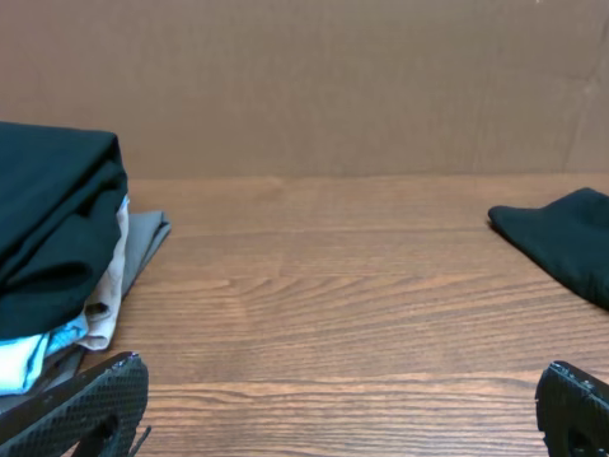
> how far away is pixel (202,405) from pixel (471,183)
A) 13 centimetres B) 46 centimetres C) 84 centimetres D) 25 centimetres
B)
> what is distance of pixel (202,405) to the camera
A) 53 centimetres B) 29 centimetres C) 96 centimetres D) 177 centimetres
B)
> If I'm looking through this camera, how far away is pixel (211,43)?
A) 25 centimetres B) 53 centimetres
B)
